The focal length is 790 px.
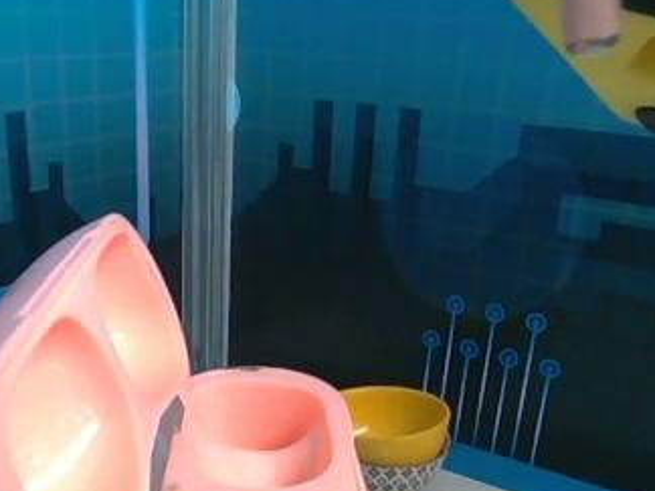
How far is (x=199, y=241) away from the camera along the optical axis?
0.828 m

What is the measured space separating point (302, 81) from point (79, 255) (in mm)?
709

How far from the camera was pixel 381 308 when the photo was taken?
2.542 feet

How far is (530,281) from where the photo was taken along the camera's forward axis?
70.0cm

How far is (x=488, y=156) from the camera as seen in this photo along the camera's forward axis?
69.7 cm

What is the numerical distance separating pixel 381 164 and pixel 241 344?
0.264 metres

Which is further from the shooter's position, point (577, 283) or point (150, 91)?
point (150, 91)

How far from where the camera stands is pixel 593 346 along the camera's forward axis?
2.250 ft

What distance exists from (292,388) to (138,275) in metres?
0.023

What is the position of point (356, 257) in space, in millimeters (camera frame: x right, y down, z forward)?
(27, 13, 776)

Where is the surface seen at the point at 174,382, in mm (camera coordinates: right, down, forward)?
(-18, 16, 88)

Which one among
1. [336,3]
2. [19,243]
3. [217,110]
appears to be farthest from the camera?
[217,110]

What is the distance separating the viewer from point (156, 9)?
2.429 feet

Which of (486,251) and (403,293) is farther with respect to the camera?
(403,293)

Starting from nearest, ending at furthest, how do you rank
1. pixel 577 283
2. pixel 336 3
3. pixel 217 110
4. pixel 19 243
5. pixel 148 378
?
pixel 148 378
pixel 19 243
pixel 577 283
pixel 336 3
pixel 217 110

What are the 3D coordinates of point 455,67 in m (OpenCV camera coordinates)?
(0.106, -0.148, 0.695)

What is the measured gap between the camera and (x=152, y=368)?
8.6 cm

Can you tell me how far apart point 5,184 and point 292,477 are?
1.971 ft

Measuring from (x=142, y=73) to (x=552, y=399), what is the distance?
47.6 cm

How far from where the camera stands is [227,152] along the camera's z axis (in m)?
0.808

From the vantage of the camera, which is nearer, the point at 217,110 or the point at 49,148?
the point at 49,148

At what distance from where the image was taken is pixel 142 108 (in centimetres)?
74.5

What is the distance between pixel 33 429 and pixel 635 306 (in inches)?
26.22
